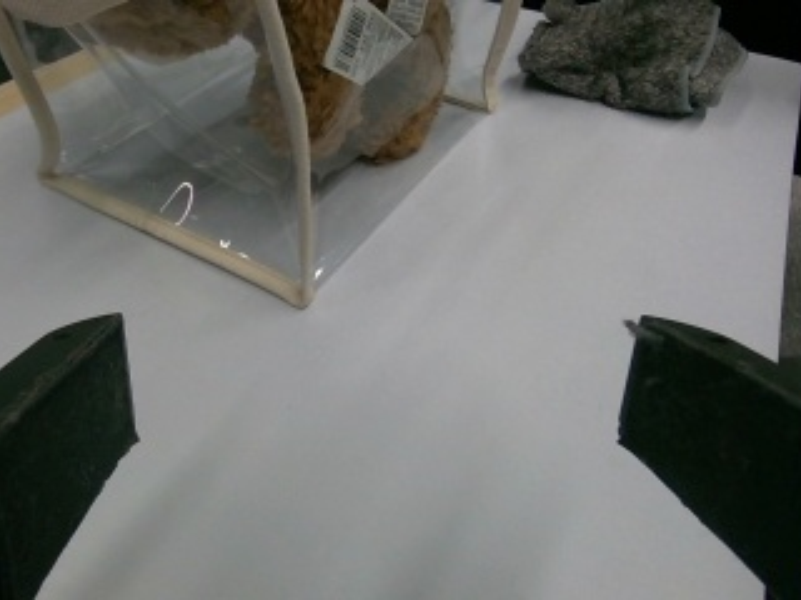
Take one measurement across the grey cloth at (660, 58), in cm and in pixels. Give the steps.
True size ≈ 16.2 cm
Opposite edges: (519, 58), (744, 58)
Size in the image = 744 - 519 = 225 px
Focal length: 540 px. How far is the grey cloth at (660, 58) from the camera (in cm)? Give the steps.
Distance from the camera = focal length · true size / size in the image = 540 · 16.2 / 225 = 38.9 cm
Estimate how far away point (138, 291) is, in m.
0.28
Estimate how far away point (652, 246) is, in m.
0.31
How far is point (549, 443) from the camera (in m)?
0.22
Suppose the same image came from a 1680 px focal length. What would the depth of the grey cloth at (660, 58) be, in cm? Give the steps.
Distance from the camera = focal length · true size / size in the image = 1680 · 16.2 / 225 = 121.0 cm
